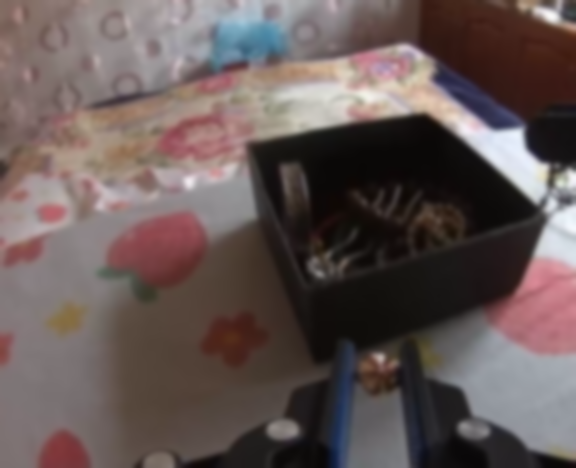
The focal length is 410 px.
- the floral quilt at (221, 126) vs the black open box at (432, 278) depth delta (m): 0.896
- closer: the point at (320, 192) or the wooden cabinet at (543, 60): point at (320, 192)
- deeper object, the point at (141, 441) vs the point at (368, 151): point at (368, 151)
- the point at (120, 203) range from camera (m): 0.820
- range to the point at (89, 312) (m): 0.233
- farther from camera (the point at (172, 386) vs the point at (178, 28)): point at (178, 28)
